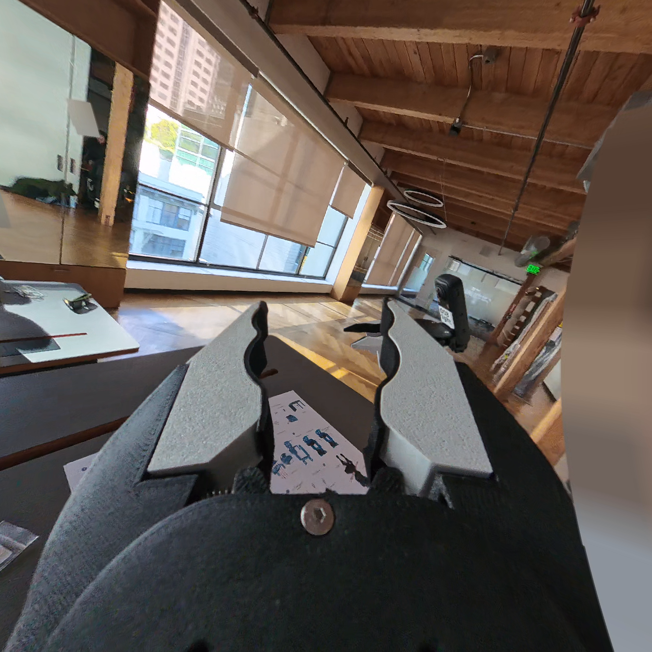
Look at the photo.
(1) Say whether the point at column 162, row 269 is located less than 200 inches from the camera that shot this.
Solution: yes
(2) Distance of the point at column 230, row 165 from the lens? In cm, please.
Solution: around 362.0 centimeters
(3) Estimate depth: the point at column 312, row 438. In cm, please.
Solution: around 54.9 centimeters
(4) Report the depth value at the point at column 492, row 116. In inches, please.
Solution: around 118.5 inches
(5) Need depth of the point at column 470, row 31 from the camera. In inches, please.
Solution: around 79.8 inches
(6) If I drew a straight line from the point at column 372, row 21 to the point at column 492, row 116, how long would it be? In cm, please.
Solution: around 160.6 centimeters
